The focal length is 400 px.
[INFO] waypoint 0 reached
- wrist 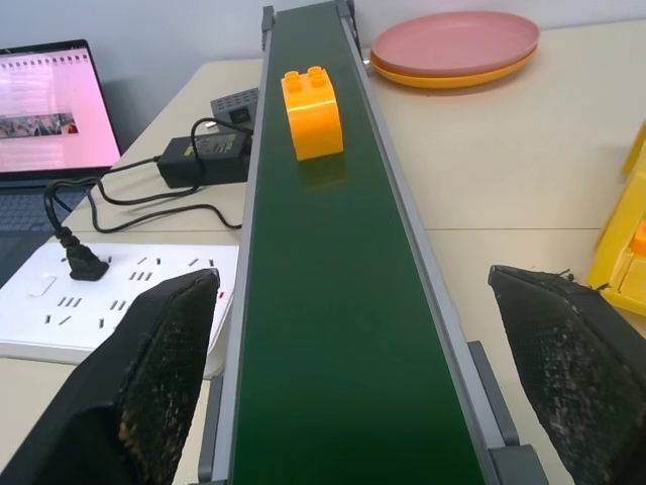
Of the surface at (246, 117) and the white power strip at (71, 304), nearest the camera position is the white power strip at (71, 304).
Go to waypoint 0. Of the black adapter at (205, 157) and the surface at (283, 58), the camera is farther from the surface at (283, 58).
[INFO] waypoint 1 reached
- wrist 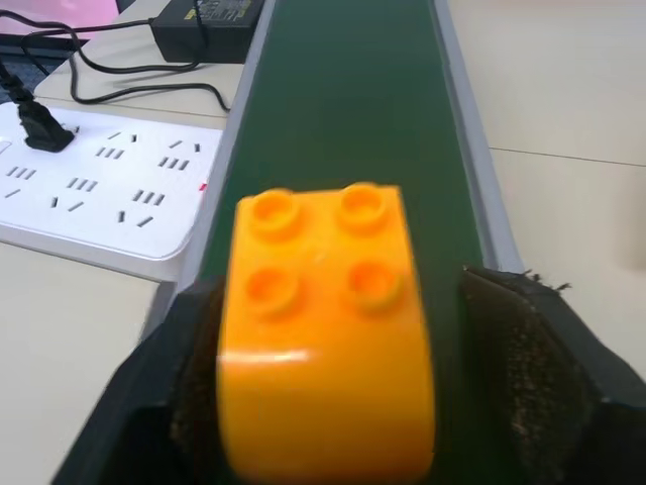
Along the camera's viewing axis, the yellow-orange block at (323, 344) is 2.6 inches out.
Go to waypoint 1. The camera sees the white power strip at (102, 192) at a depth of 8.2 inches.
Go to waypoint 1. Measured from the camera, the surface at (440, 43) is 7.5 inches away.
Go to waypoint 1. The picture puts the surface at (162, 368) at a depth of 2.5 inches.
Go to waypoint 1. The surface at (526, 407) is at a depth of 2.8 inches.
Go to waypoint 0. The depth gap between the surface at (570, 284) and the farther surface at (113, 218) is 12.0 inches.
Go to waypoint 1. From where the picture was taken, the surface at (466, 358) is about 3.5 inches away.
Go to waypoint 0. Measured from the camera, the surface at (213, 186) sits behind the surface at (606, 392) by 13.2 inches.
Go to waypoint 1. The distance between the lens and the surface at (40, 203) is 8.1 inches.
